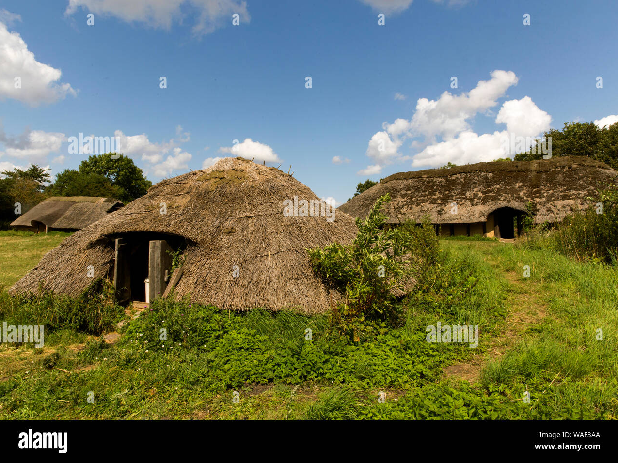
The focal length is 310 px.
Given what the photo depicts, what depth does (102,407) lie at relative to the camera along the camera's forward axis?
3.69m

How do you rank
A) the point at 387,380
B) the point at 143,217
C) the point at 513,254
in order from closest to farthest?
the point at 387,380 < the point at 143,217 < the point at 513,254

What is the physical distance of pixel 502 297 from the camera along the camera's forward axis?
695 centimetres

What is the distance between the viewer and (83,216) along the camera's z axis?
2714 centimetres

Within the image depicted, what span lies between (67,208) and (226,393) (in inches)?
1281

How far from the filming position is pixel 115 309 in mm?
6804

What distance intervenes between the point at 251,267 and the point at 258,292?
0.61 meters

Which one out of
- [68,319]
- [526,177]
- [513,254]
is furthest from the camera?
[526,177]

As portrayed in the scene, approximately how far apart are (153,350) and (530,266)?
9312mm

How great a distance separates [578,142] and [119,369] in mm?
38684

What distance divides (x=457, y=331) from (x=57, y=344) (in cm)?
726

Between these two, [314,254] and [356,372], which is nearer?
[356,372]

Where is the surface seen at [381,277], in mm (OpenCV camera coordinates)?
(1326, 842, 5729)

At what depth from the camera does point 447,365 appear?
4709 millimetres

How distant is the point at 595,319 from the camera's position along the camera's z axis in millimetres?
5347

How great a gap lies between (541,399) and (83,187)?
48.3m

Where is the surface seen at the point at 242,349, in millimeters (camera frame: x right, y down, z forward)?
(-1050, 1869, 4942)

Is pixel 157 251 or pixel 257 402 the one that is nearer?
pixel 257 402

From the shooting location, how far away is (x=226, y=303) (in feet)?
19.8

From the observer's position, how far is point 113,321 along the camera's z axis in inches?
256

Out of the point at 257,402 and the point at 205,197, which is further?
the point at 205,197

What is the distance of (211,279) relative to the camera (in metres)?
6.39

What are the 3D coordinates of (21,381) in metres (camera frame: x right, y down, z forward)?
(-3.95, 2.07, 4.29)
